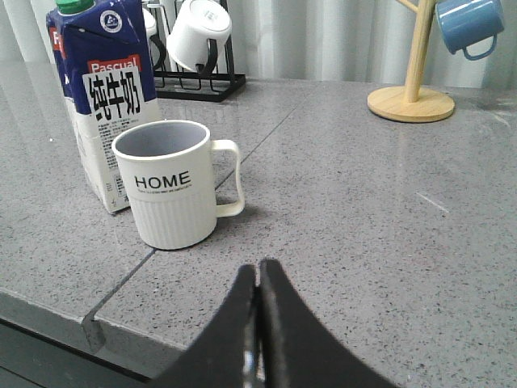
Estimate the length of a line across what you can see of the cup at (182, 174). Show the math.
Actual span ≈ 11.5 cm
Edges: (166, 121), (203, 239)
Span in pixels = √((203 − 166)² + (239 − 121)²) = 124 px
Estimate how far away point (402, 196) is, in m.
0.417
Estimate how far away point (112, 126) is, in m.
0.379
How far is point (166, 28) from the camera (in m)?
0.723
